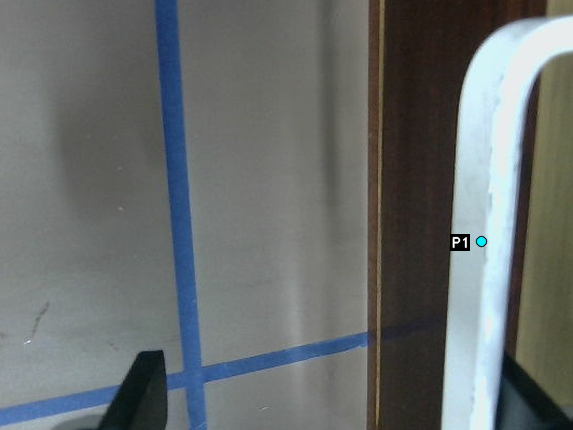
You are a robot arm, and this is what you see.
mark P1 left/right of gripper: right
